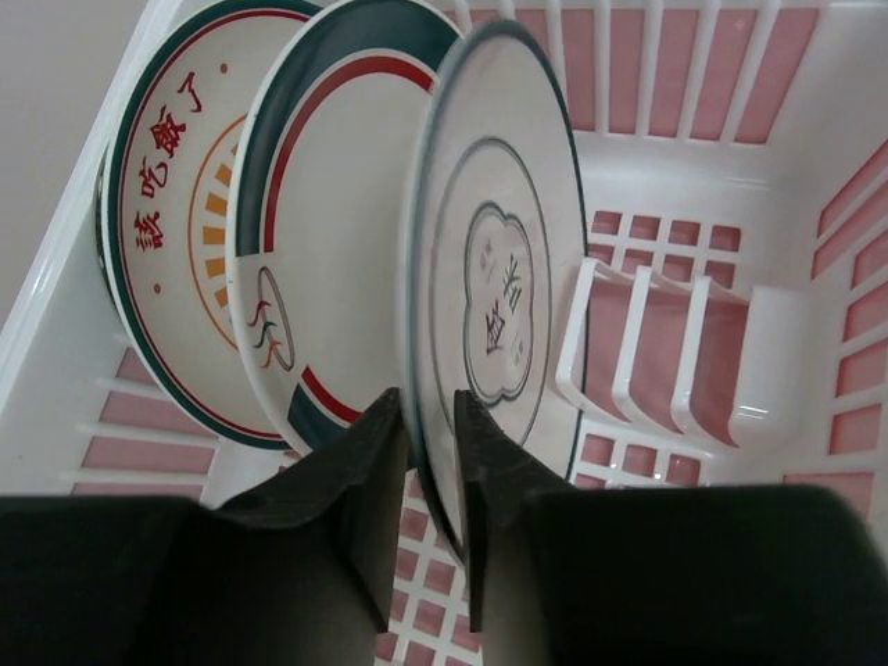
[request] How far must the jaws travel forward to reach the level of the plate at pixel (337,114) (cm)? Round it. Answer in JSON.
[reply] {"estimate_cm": 9}
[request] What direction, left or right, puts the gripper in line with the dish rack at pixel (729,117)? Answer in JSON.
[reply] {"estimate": "right"}
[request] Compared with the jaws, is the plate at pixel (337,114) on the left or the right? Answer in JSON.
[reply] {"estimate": "left"}
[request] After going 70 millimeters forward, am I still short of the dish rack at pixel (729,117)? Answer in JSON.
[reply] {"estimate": true}
